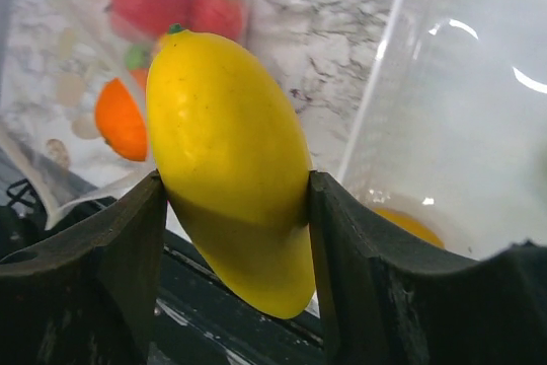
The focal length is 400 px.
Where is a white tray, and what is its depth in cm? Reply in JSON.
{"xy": [471, 112], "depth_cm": 32.4}
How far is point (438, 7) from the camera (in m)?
0.332
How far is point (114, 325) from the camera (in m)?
0.087
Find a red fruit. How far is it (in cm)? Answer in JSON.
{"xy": [219, 10], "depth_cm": 37.2}
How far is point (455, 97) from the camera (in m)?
0.329
